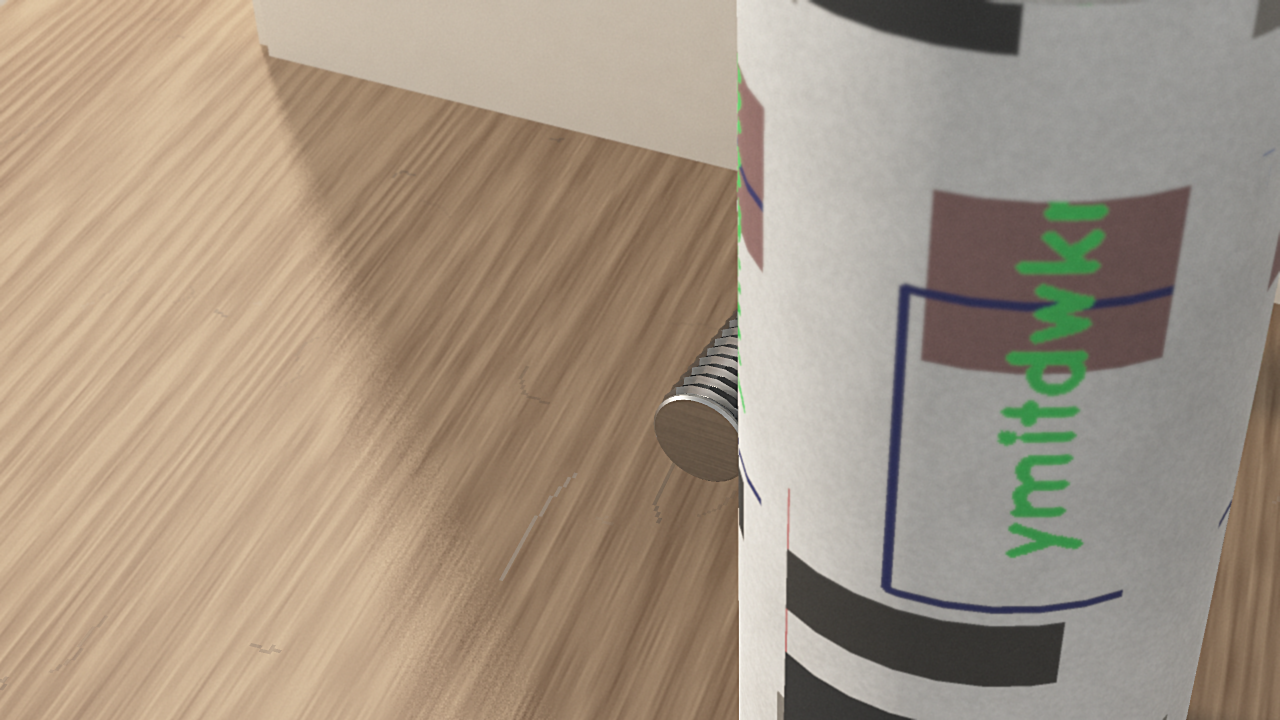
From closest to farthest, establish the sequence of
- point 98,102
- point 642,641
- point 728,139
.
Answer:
point 642,641, point 728,139, point 98,102

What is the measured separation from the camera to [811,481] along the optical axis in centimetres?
18.9

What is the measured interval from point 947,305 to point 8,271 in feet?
0.76

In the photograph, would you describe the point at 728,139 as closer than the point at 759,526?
No

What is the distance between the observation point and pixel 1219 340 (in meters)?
0.17

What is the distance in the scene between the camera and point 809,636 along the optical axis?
0.20 metres

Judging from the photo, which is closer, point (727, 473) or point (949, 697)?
point (949, 697)

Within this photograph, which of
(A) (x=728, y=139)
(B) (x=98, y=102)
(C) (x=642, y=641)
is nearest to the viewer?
(C) (x=642, y=641)

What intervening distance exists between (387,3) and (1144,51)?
10.18 inches

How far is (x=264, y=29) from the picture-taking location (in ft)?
1.35

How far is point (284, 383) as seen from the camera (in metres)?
0.32

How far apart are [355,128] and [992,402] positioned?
23.8 cm

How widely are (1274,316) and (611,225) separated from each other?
11.8 cm

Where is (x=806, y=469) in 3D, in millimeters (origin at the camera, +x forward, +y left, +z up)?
(189, -16, -11)

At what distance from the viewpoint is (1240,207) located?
0.17 metres

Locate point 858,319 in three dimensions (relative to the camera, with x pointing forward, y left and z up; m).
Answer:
(0.173, -0.020, 0.004)

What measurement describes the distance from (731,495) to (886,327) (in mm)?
128

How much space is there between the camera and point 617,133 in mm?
379

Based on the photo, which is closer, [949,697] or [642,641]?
[949,697]

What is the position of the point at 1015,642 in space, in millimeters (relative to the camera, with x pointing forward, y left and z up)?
(190, -37, -28)

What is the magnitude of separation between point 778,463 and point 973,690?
3.0 centimetres

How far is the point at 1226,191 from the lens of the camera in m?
0.16

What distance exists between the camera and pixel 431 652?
0.27 meters
